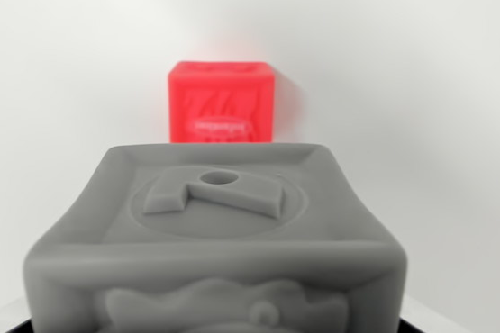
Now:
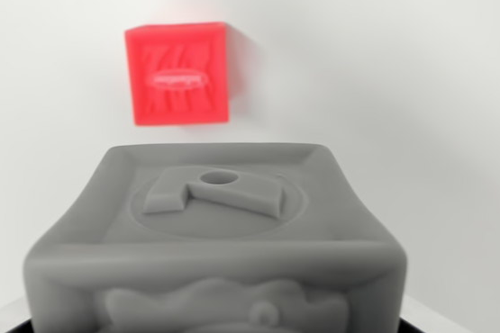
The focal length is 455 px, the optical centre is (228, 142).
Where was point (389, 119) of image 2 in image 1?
[430, 171]
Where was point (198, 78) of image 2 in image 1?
[242, 127]
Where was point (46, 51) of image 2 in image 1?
[77, 82]
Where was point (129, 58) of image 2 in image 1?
[170, 103]
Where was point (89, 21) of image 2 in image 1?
[125, 54]
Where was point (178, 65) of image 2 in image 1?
[222, 112]
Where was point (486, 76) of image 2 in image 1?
out of view
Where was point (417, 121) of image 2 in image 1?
[458, 175]
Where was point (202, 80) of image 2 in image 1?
[246, 129]
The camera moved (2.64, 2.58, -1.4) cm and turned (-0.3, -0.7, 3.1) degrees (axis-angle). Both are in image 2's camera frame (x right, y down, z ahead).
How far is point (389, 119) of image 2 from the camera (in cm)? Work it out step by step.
Match in image 1: (430, 171)
Lens distortion: small
With the camera's turn undone = (430, 171) rotated by (0.3, 0.7, -3.1) degrees = (438, 158)
Shift in x = 438 - 389 = 49 px
Pixels from centre = 438 - 228 = 210 px
Depth = (focal length * move right - pixels from centre * move ahead) / shift = (455 * 2.64 - 210 * (-1.4)) / 49 = (1201.2 - (-294)) / 49 = 1495.2 / 49 = 30.5 cm
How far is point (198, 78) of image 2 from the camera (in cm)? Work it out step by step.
Match in image 1: (242, 127)
Lens distortion: small
With the camera's turn undone = (242, 127) rotated by (0.3, 0.7, -3.1) degrees = (247, 124)
Shift in x = 247 - 198 = 49 px
Pixels from centre = 247 - 228 = 19 px
Depth = (focal length * move right - pixels from centre * move ahead) / shift = (455 * 2.64 - 19 * (-1.4)) / 49 = (1201.2 - (-26.6)) / 49 = 1227.8 / 49 = 25.1 cm
